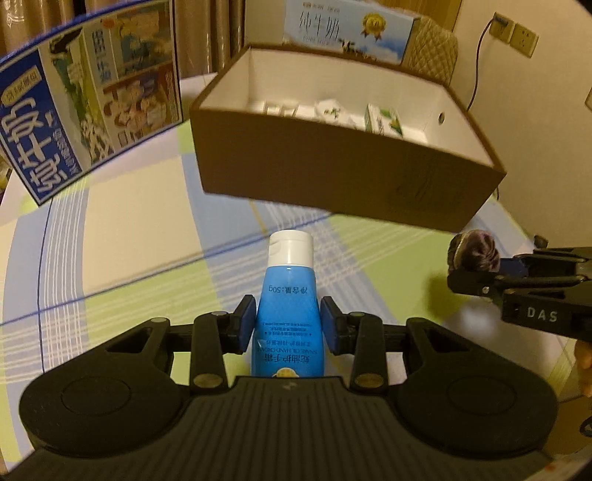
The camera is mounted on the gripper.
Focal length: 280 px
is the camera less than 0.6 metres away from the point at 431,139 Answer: yes
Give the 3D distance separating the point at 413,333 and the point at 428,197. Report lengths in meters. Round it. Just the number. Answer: 0.24
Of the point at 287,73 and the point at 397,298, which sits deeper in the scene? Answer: point at 287,73
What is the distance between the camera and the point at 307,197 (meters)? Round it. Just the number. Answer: 0.31
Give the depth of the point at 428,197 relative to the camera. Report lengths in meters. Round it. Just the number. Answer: 0.28
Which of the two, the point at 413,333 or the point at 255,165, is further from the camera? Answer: point at 255,165
